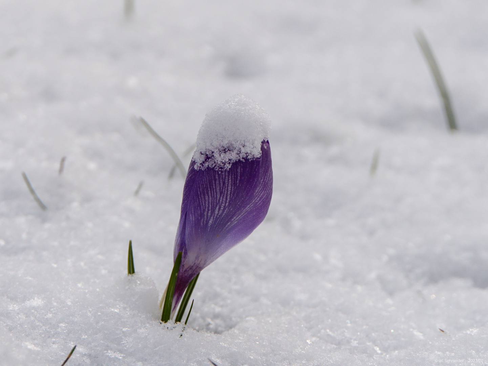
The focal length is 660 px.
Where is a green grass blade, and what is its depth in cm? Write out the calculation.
Location: (437, 77)
Edge pixels: (419, 29), (457, 129)
Size in the image = sqrt((457 - 419)**2 + (129 - 29)**2) = 107 px
Real size ~ 3.4 cm
Depth = focal length * real size / size in the image = 660 * 3.4 / 107 = 21.0 cm
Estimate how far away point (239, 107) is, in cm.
11.9
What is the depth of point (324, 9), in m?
0.27
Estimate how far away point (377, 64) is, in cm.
24.1
